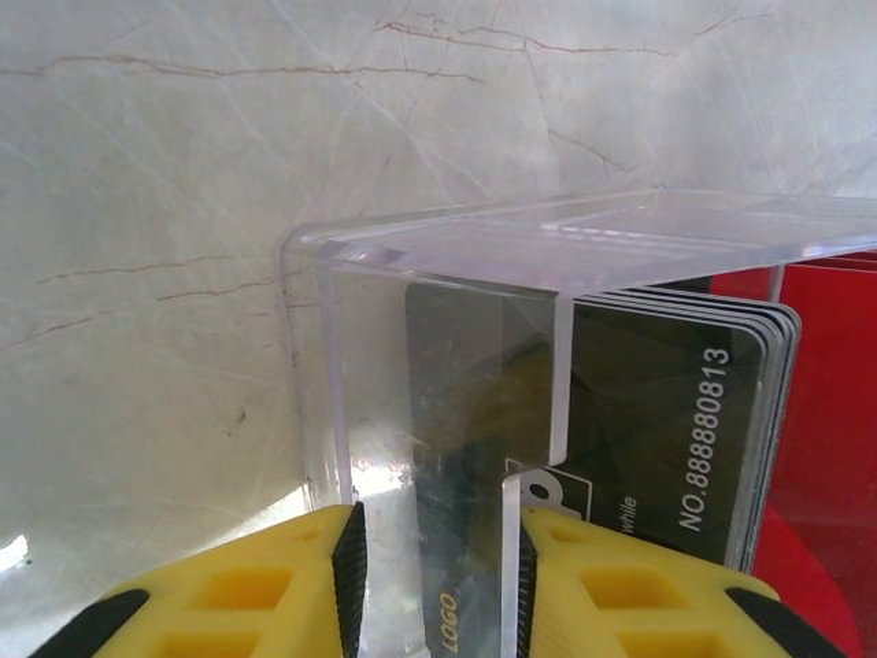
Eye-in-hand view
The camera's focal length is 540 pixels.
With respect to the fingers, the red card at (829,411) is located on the right.
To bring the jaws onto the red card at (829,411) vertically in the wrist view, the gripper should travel 23 millimetres up.
